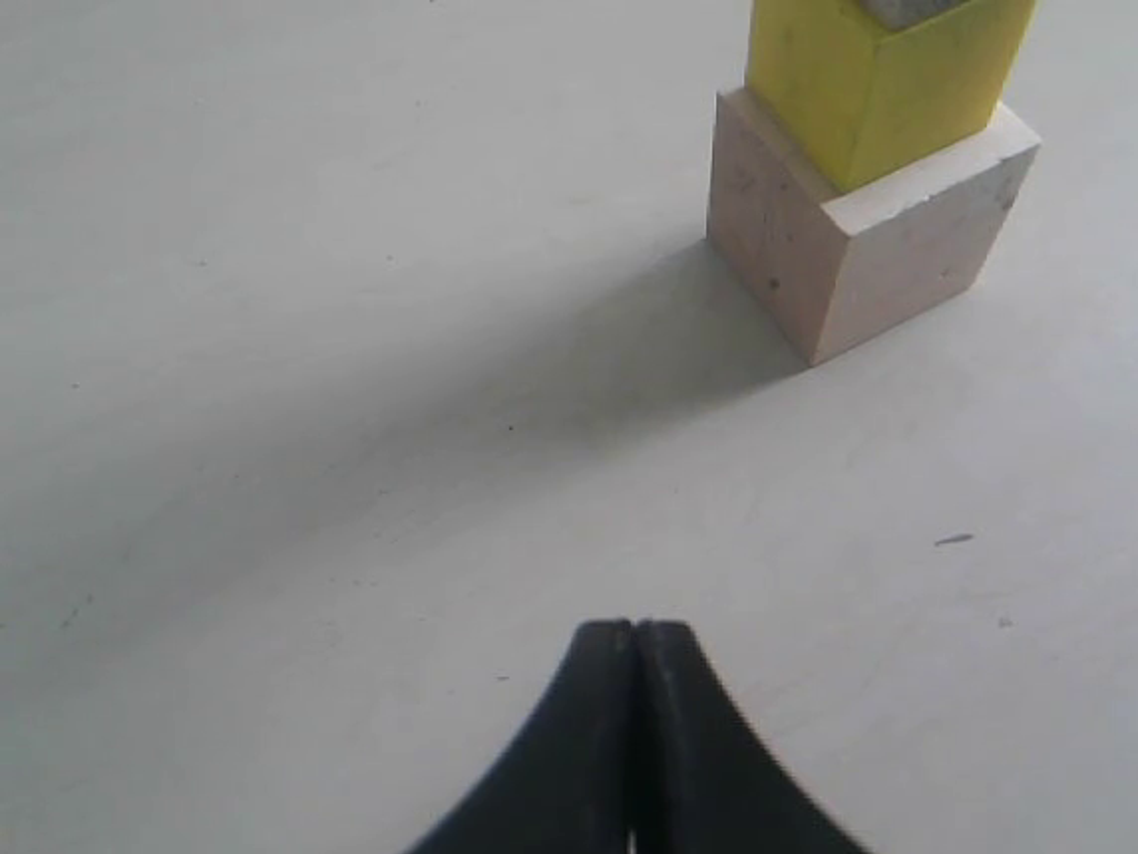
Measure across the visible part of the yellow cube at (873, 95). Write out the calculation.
Actual span ~ 7.7 cm
Endpoints: (758, 95), (997, 95)
Span in pixels = 997 - 758 = 239 px
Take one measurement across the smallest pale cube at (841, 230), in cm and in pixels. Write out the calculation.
Actual span ~ 10.9 cm
Endpoints: (708, 222), (994, 240)
Span in pixels = sqrt((994 - 708)**2 + (240 - 222)**2) = 287 px
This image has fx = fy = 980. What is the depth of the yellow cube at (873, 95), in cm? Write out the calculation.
Depth = focal length * actual span / span in pixels = 980 * 7.7 / 239 = 31.6 cm
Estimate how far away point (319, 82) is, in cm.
45.9
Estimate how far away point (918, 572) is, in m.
0.340
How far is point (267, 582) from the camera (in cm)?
34.1
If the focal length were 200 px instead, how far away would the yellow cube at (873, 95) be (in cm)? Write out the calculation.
Depth = focal length * actual span / span in pixels = 200 * 7.7 / 239 = 6.4 cm
